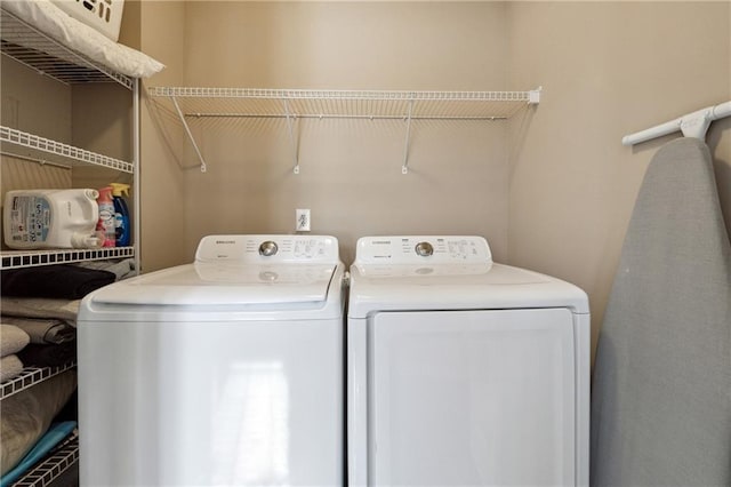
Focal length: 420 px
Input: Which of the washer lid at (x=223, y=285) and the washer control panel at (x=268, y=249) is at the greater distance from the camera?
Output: The washer control panel is deeper.
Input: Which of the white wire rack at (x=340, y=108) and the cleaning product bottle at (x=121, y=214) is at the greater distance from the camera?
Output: The white wire rack is deeper.
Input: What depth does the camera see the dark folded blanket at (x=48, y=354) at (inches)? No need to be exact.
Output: That's 51 inches.
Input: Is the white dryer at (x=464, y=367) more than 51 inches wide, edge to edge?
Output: No.
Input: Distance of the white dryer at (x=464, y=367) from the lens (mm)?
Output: 1181 millimetres or so.
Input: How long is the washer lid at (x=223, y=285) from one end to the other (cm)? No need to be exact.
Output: Probably 70 centimetres.
